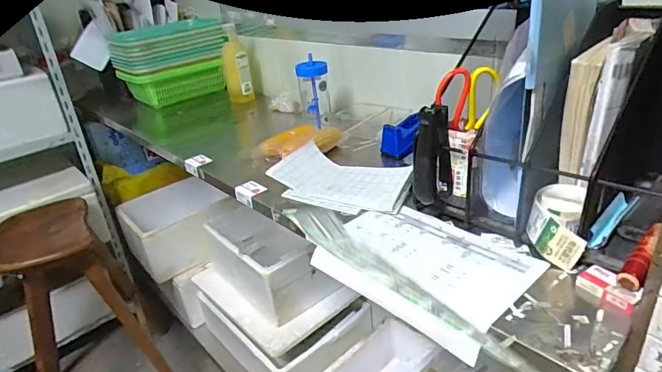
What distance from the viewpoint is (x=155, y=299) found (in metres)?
1.983

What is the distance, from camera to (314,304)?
1.362 metres

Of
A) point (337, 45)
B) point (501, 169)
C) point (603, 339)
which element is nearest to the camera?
point (603, 339)

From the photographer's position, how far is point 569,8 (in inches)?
23.27

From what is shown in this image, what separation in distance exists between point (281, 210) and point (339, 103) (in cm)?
52.0

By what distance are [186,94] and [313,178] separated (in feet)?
2.944

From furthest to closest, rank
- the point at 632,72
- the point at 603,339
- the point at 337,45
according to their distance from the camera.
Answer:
the point at 337,45, the point at 632,72, the point at 603,339

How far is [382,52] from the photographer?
1.073m

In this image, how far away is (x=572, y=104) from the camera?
2.005 feet

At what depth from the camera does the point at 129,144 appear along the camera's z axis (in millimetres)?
1930

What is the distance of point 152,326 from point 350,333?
0.995 m

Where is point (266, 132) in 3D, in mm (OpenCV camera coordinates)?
(-219, -183, 1515)

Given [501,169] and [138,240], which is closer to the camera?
[501,169]

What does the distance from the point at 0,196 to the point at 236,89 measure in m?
1.049

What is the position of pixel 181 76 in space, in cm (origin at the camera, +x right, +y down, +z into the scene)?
(-51.9, -37.8, 153.4)

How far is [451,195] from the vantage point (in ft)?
2.336

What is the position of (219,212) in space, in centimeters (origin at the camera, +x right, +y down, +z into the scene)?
(-41.4, 9.8, 164.7)

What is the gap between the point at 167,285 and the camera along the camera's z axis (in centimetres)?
165.2

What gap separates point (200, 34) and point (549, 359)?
150.9 cm

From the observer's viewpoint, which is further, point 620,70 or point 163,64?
point 163,64

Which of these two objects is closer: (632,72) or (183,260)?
(632,72)

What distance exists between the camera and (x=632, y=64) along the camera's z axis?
536 mm

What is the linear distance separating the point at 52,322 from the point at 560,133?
163.1 centimetres
